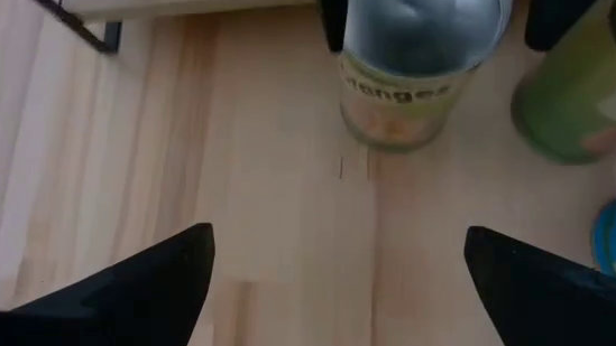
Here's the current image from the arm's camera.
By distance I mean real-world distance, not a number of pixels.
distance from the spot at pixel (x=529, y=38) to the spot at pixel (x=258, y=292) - 0.177 metres
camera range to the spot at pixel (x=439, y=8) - 0.131 metres
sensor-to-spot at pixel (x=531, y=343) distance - 0.079 metres
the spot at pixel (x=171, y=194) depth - 0.228 metres
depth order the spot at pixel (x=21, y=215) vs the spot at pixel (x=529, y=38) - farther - the spot at pixel (x=21, y=215)
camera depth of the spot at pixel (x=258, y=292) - 0.208 metres
